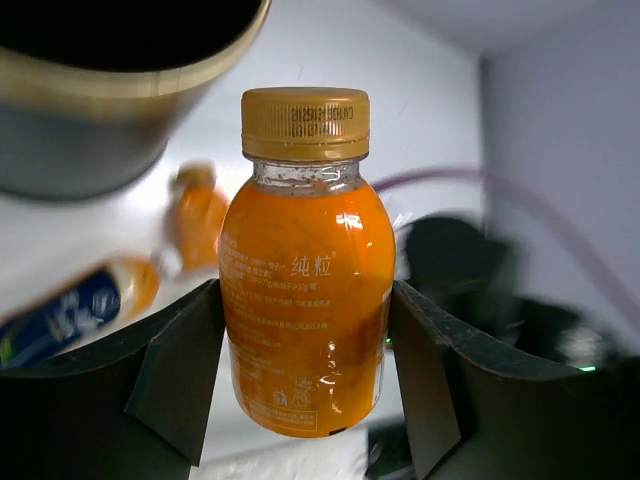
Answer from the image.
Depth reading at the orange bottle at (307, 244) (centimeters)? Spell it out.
eleven centimetres

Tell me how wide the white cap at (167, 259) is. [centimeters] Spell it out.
three centimetres

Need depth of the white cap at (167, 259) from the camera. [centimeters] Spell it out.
forty-three centimetres

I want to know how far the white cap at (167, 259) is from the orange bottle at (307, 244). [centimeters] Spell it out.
thirty-seven centimetres

